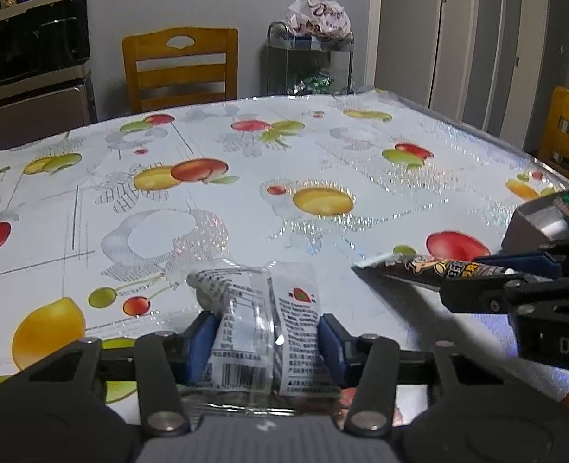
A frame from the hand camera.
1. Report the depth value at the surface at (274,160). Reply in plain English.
The surface at (274,160) is at a depth of 38.4 centimetres.
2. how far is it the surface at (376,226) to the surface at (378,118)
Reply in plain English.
The surface at (376,226) and the surface at (378,118) are 35.4 centimetres apart.
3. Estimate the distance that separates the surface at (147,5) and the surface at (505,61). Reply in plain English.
Measured point to point, the surface at (147,5) and the surface at (505,61) are 295.0 centimetres apart.
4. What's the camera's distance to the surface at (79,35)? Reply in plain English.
The surface at (79,35) is at a depth of 93.4 centimetres.
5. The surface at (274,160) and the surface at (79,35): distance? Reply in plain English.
The straight-line distance between the surface at (274,160) and the surface at (79,35) is 110.6 centimetres.
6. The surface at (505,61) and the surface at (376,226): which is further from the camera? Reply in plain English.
Of the surface at (505,61) and the surface at (376,226), the one farther from the camera is the surface at (505,61).
